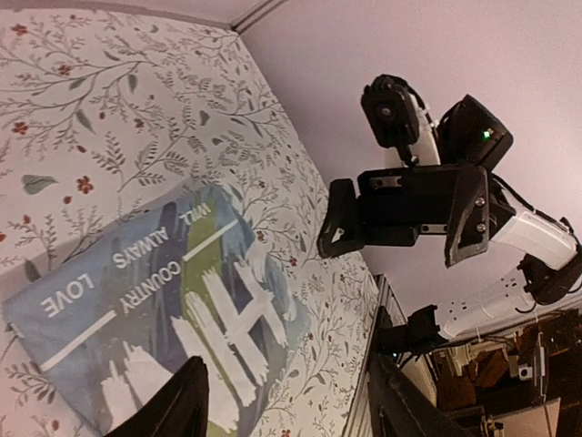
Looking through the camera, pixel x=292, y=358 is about 0.378 m away.
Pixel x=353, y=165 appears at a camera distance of 0.697 m.
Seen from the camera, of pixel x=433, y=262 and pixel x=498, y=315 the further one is pixel x=433, y=262.
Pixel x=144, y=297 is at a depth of 0.226 m.
